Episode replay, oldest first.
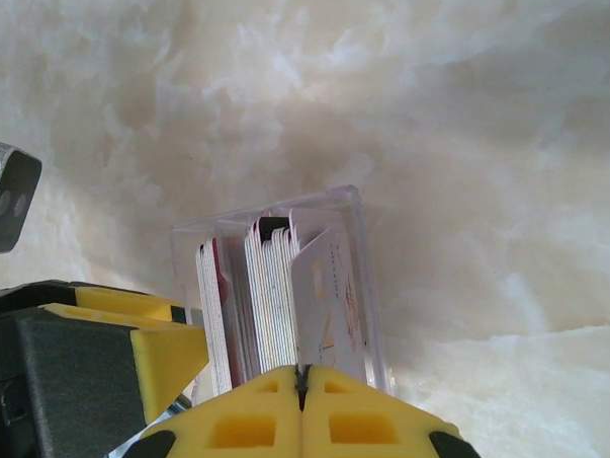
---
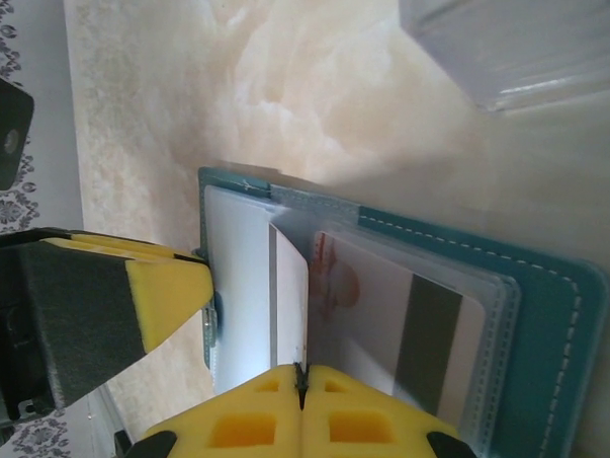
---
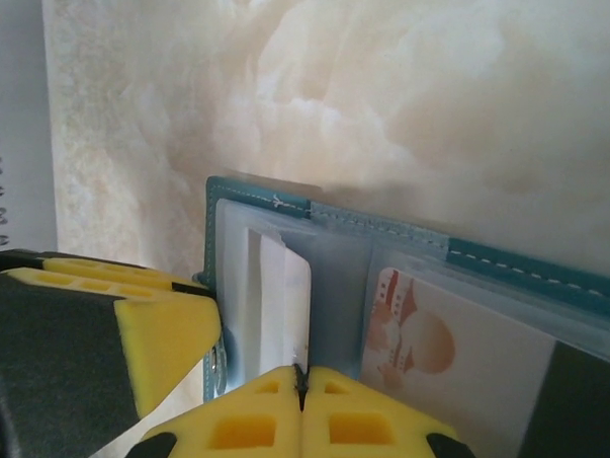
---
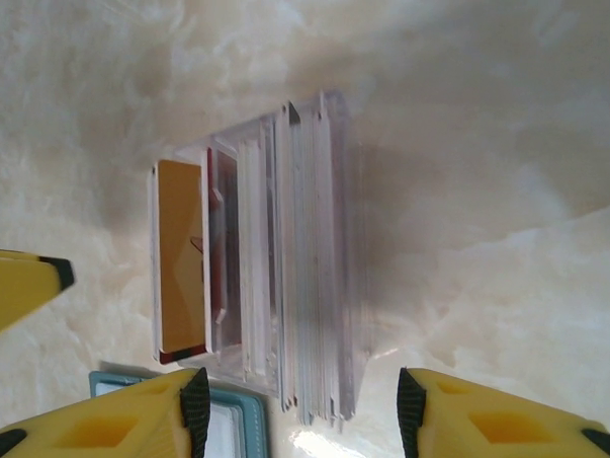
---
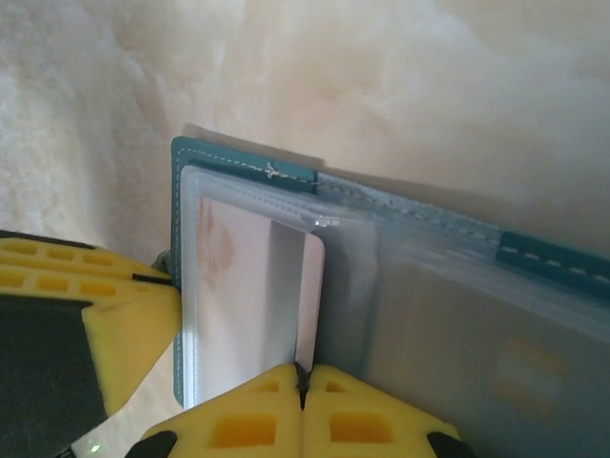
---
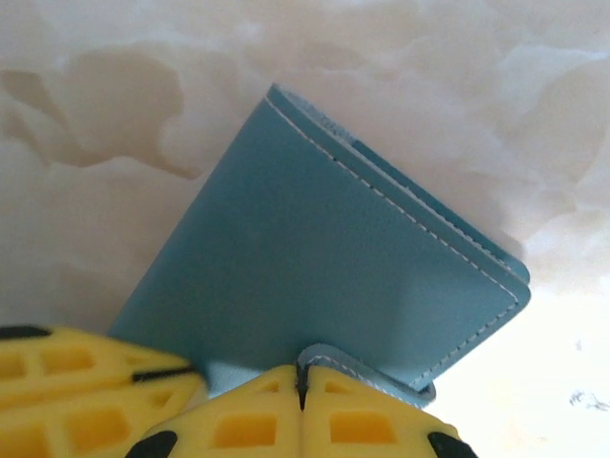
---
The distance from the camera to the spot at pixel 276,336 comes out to 95 mm.
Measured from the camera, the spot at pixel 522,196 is 98 mm away.
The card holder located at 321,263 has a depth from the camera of 87 mm.
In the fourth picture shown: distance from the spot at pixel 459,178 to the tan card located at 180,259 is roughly 126 mm
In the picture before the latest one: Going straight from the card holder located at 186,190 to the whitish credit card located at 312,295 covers 56 mm.
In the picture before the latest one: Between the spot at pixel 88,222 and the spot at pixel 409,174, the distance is 178 mm.
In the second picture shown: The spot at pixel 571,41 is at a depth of 70 mm.
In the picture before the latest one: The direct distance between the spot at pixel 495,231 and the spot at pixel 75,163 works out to 200 mm.
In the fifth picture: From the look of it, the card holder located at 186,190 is 121 mm from the camera.
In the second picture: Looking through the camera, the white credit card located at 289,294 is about 127 mm away.
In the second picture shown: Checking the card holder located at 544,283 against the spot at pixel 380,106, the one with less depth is the card holder located at 544,283.
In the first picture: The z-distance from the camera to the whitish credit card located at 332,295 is 154 mm.
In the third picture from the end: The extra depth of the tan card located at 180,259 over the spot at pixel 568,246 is 35 mm.
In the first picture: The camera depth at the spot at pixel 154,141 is 247 mm.
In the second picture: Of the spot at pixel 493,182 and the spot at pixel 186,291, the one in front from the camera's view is the spot at pixel 493,182.
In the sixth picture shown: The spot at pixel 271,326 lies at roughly 94 mm from the camera.
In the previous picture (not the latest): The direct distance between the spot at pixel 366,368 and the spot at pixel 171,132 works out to 98 mm.
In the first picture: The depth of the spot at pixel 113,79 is 262 mm.
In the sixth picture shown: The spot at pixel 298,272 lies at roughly 88 mm from the camera.
